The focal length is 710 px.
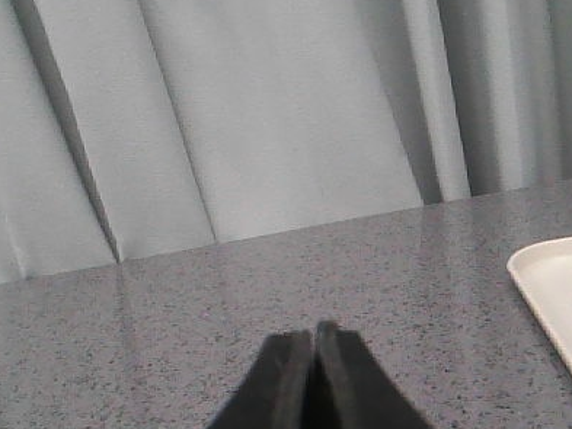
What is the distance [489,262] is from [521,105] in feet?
0.720

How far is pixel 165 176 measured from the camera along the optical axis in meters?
0.624

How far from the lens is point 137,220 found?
0.637 m

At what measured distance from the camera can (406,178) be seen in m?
0.642

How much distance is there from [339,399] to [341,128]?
53.6 centimetres

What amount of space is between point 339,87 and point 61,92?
0.236 metres

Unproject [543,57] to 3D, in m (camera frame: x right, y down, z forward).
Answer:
(0.233, -0.142, 0.640)

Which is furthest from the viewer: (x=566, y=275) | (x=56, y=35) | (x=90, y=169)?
(x=90, y=169)

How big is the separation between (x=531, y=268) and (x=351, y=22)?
273 millimetres

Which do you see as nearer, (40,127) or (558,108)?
(40,127)

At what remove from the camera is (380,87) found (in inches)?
24.58

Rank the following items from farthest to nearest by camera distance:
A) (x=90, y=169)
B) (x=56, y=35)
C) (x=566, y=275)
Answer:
1. (x=90, y=169)
2. (x=56, y=35)
3. (x=566, y=275)

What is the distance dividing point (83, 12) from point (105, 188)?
0.479 ft

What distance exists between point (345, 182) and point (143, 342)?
0.250 metres

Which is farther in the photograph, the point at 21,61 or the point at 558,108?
the point at 558,108

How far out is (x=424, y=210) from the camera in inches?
24.48

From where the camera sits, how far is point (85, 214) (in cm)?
63.7

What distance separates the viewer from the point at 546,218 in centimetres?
53.1

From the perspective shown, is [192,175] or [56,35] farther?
[192,175]

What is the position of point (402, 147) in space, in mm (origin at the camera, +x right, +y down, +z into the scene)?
(105, -60, 641)

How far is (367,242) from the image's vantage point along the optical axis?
56.3 centimetres

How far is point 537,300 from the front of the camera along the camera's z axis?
1.307ft

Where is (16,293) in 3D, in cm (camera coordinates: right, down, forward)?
(-23.1, 6.7, 62.5)
